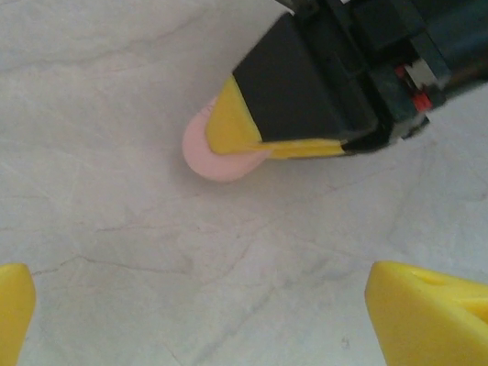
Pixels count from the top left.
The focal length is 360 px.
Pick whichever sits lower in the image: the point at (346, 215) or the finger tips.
The finger tips.
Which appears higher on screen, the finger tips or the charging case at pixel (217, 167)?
The charging case at pixel (217, 167).
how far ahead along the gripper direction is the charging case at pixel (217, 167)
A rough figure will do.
11 centimeters.
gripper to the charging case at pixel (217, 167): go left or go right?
Right.
